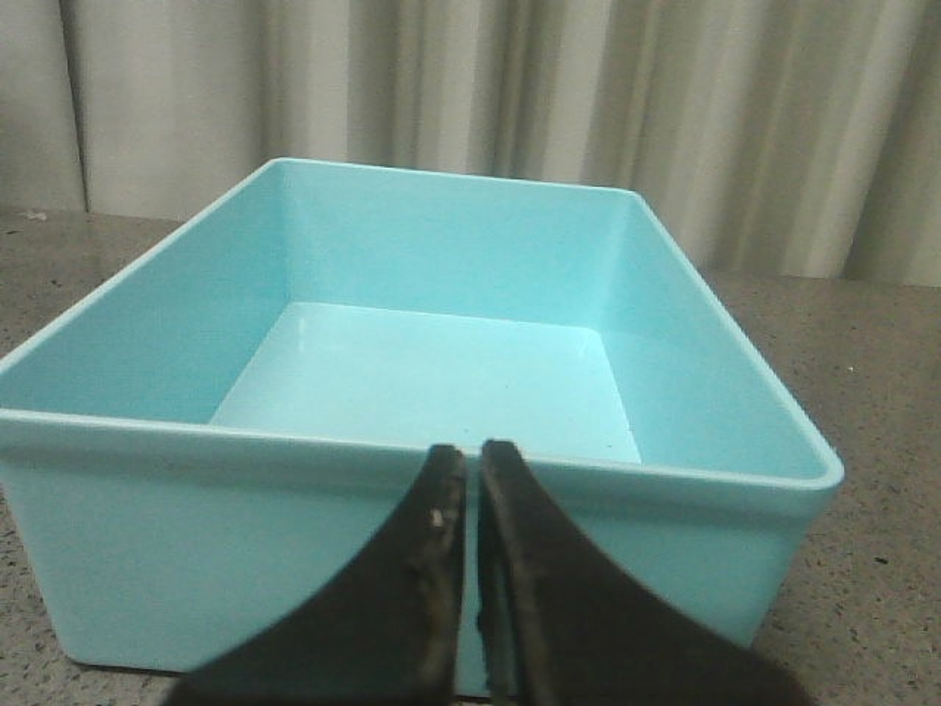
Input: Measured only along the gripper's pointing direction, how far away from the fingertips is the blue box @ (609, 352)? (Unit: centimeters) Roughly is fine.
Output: 33 centimeters.
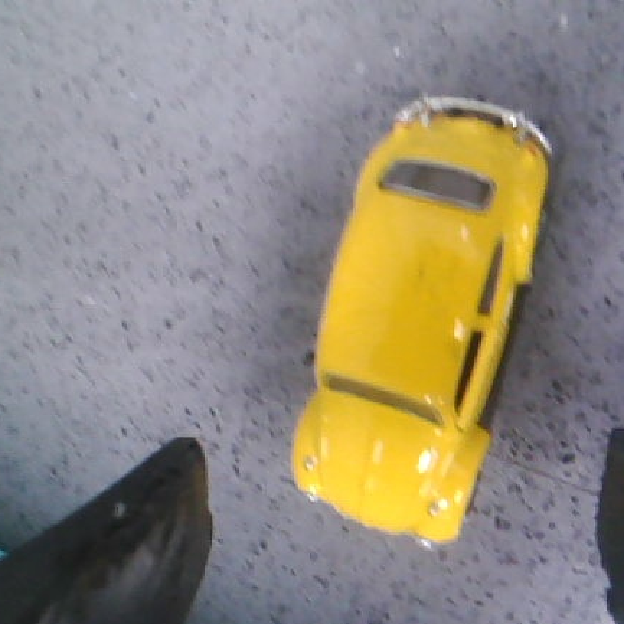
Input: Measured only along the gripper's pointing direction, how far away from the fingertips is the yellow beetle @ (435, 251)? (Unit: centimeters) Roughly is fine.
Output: 5 centimeters.
